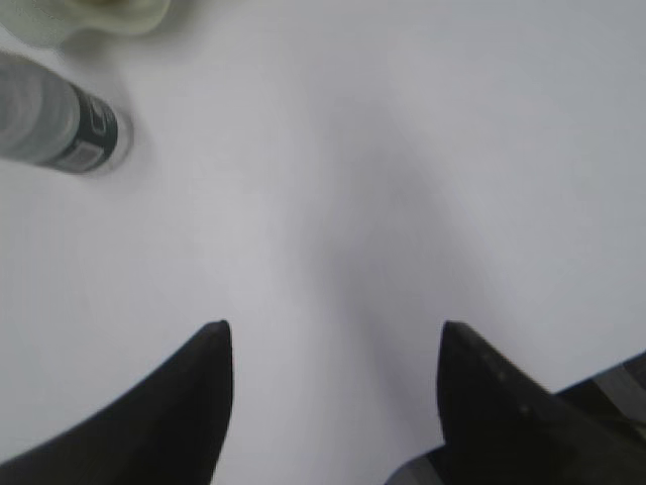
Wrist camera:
Between the point at (23, 392) and the point at (59, 149), the nearer to the camera turns out to be the point at (59, 149).
Looking through the camera, the point at (38, 133) is about 11 inches away.
The point at (382, 37) is at a depth of 15 inches.
The distance from the camera to the point at (556, 440) comes out to 3 inches.
A straight line from the point at (59, 149) to the point at (382, 37) would be 9 inches long.
